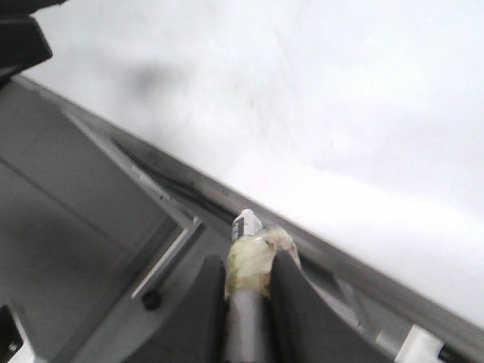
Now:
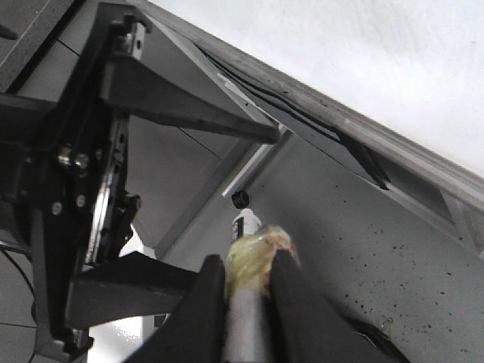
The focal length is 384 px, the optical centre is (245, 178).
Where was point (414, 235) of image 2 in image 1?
hidden
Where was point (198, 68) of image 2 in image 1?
[112, 165]
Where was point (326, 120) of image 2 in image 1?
[228, 207]
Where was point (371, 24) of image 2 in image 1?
[259, 127]
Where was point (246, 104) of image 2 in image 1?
[161, 197]
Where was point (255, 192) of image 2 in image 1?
[167, 292]
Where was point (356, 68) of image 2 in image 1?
[249, 162]
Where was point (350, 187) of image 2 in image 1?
hidden
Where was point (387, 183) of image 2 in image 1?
hidden
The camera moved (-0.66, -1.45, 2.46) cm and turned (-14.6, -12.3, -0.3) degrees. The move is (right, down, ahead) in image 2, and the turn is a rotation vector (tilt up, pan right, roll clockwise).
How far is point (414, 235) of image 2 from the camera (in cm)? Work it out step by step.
Match in image 1: hidden, so can't triangulate
Estimated depth ~ 103.9 cm
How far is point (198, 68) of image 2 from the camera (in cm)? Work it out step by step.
Match in image 1: (112, 165)
Lens distortion: small
Without the rotation = (112, 165) rotated by (14.6, 12.3, 0.3) degrees = (196, 66)
Disparity in x = 196 - 198 = -2 px, too small to triangulate
Estimated depth ~ 108.8 cm
